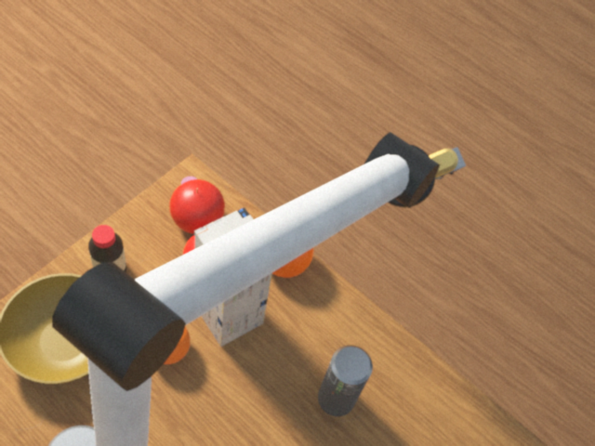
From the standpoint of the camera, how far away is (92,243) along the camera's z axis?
1.056 metres

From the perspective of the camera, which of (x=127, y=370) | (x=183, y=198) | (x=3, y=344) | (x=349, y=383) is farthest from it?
(x=183, y=198)

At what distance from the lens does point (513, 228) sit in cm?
206.3

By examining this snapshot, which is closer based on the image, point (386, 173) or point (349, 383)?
point (386, 173)

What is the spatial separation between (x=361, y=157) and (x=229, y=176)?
37.9cm

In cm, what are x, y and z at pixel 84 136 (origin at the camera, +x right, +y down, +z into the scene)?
(-58.3, -23.7, 206.6)

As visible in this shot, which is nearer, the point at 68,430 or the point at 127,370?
the point at 127,370

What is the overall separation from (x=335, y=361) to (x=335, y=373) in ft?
0.046

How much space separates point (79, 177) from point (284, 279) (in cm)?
102.7

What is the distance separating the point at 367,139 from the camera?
2.171m

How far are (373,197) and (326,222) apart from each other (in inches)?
3.36

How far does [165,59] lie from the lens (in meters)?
2.249

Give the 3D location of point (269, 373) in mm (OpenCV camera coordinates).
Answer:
(-40, 214, 1070)

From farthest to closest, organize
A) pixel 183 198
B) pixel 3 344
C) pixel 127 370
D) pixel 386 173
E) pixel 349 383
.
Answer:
pixel 183 198 > pixel 3 344 > pixel 349 383 > pixel 386 173 > pixel 127 370

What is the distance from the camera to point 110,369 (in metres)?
0.467

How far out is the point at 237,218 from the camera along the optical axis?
0.948 meters

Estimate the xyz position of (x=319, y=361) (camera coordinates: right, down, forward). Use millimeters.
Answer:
(31, 200, 1088)

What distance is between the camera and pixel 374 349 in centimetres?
110.7

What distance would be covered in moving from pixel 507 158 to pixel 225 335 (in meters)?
1.381

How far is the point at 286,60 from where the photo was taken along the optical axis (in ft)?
7.546

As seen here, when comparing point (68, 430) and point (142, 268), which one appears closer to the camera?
point (68, 430)

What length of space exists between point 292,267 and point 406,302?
2.818 feet

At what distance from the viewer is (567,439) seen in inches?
69.26
